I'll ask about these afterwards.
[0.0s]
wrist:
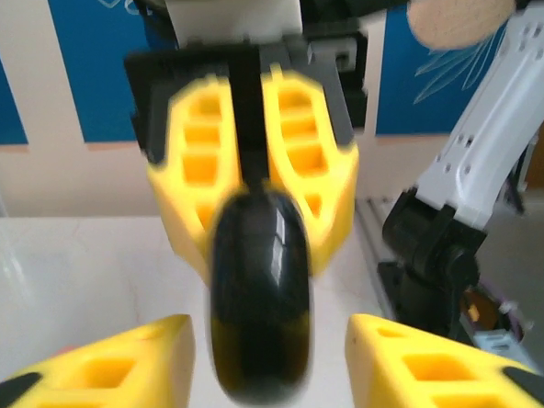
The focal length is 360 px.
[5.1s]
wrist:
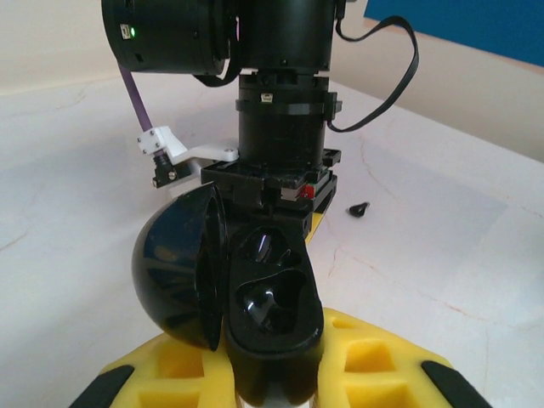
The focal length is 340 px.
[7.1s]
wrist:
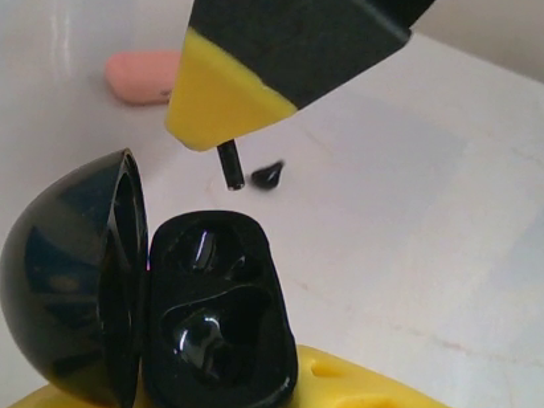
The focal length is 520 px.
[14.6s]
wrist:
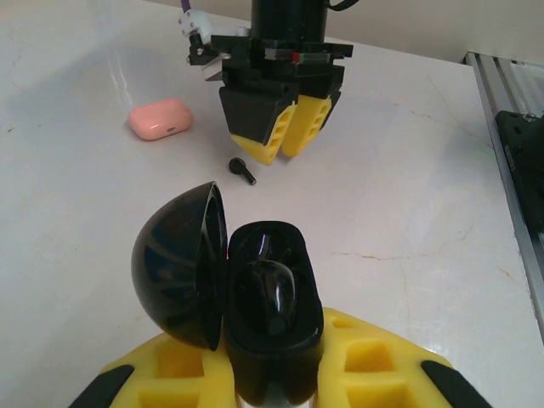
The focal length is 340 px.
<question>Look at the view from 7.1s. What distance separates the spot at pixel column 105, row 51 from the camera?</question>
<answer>In camera coordinates, the spot at pixel column 105, row 51 has a depth of 0.372 metres.</answer>
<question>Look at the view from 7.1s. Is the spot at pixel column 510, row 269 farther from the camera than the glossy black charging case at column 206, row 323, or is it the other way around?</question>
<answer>Given the spot at pixel column 510, row 269 and the glossy black charging case at column 206, row 323, the farther one from the lens is the spot at pixel column 510, row 269.</answer>
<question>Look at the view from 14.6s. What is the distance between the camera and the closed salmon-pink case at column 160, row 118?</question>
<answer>The depth of the closed salmon-pink case at column 160, row 118 is 0.326 metres.</answer>
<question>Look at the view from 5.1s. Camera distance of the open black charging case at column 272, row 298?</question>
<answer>The distance from the camera to the open black charging case at column 272, row 298 is 0.077 metres.</answer>
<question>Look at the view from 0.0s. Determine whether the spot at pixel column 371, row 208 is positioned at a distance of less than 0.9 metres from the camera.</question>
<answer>yes</answer>
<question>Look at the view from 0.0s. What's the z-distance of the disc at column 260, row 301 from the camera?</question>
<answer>The disc at column 260, row 301 is at a depth of 0.069 metres.</answer>
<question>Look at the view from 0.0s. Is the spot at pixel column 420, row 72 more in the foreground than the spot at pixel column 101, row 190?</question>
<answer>yes</answer>
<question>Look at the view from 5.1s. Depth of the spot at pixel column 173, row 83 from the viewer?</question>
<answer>The distance from the camera to the spot at pixel column 173, row 83 is 0.573 metres.</answer>
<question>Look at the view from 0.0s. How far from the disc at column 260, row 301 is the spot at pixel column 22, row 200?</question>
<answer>The 3D distance between the spot at pixel column 22, row 200 and the disc at column 260, row 301 comes to 0.835 metres.</answer>
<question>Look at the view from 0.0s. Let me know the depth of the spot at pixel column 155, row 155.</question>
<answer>In camera coordinates, the spot at pixel column 155, row 155 has a depth of 0.105 metres.</answer>
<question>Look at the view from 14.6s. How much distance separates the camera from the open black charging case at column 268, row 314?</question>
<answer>The range from the camera to the open black charging case at column 268, row 314 is 0.062 metres.</answer>
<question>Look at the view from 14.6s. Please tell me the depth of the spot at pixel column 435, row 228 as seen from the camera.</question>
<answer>The spot at pixel column 435, row 228 appears at a camera distance of 0.280 metres.</answer>
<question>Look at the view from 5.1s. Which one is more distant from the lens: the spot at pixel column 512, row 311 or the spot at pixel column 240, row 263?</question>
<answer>For the spot at pixel column 512, row 311 versus the spot at pixel column 240, row 263, the deeper object is the spot at pixel column 512, row 311.</answer>
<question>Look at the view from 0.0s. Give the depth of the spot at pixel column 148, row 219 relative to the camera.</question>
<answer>The distance between the lens and the spot at pixel column 148, row 219 is 0.657 metres.</answer>
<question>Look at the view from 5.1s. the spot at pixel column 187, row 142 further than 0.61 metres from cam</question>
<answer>no</answer>
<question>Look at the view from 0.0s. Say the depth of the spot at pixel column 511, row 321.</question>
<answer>The spot at pixel column 511, row 321 sits 0.415 metres from the camera.</answer>
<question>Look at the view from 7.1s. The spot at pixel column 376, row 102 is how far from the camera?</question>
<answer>The image puts the spot at pixel column 376, row 102 at a depth of 0.434 metres.</answer>
